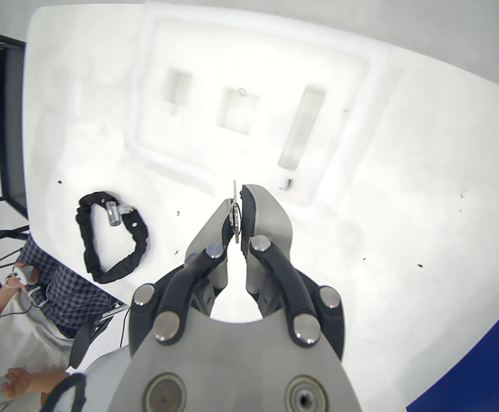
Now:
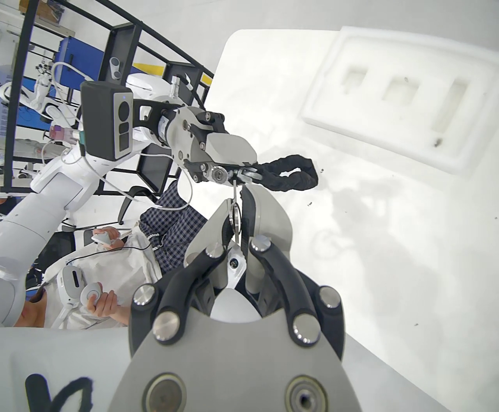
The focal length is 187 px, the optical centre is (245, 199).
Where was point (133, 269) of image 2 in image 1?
[24, 336]
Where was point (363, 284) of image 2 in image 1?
hidden
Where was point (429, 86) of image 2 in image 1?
[273, 101]
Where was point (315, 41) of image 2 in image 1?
[128, 23]
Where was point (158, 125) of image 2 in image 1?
out of view
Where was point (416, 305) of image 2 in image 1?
hidden
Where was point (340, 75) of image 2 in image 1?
[160, 83]
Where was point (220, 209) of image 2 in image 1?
moved
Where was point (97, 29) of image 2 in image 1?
out of view
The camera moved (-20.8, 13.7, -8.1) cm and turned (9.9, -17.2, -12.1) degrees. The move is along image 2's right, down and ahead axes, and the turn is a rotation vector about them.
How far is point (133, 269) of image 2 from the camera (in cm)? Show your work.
In image 1: (24, 336)
Lens distortion: too large to triangulate
Depth by eye ≈ 76.0 cm
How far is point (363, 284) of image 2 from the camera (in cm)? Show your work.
In image 1: hidden, so can't triangulate
Depth by eye ≈ 38.0 cm
